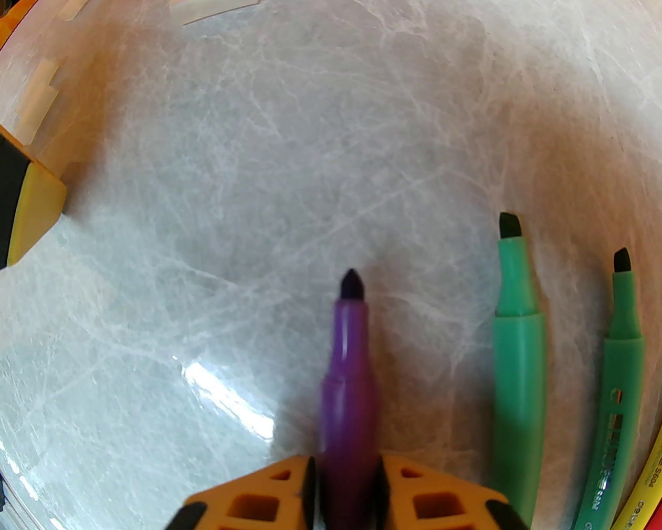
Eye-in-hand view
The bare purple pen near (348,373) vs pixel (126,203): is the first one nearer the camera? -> yep
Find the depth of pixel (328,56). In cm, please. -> 10.5 centimetres
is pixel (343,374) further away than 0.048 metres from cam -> yep
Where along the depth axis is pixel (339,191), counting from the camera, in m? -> 0.099 metres
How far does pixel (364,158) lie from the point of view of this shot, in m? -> 0.100 metres
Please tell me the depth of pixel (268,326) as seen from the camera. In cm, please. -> 9.8 centimetres
